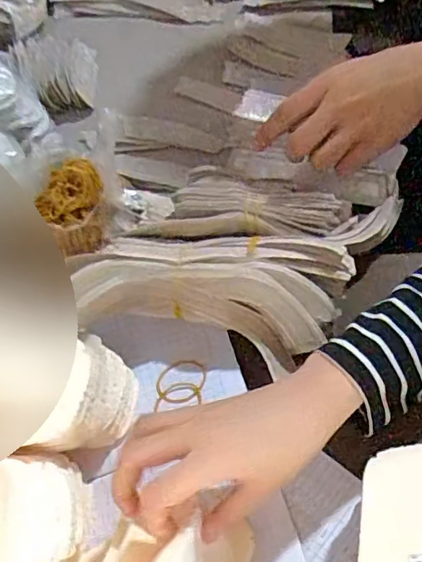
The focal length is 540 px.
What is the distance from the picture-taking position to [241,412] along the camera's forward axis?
1.128ft

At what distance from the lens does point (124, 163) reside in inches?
23.85

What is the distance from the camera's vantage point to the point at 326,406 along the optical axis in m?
0.342

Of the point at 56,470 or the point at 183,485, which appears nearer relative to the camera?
the point at 183,485

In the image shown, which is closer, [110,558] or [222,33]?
[110,558]

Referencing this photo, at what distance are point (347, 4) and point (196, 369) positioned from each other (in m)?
0.515

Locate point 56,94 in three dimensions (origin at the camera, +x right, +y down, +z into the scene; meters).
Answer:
(-0.159, -0.197, 0.674)

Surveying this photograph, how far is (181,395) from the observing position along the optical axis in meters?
0.463

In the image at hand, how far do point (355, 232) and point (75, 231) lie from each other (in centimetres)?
25.0

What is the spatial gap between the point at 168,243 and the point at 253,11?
1.311ft

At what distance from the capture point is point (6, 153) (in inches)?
22.00

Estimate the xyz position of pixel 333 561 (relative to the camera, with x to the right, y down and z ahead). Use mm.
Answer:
(90, 207, 366)

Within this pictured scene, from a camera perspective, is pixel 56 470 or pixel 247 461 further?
pixel 56 470

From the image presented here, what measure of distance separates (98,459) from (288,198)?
10.77 inches

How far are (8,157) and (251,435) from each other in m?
0.364

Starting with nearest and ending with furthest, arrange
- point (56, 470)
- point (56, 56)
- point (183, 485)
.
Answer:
point (183, 485) → point (56, 470) → point (56, 56)

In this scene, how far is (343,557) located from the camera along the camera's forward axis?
36.6cm

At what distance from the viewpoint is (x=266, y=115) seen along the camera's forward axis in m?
0.515

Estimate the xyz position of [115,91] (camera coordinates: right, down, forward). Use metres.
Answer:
(-0.098, -0.206, 0.678)

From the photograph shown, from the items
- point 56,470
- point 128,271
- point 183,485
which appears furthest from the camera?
point 128,271

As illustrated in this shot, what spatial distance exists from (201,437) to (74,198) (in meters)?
0.293

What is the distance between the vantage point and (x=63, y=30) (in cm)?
77.3

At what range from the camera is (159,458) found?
33.2 centimetres
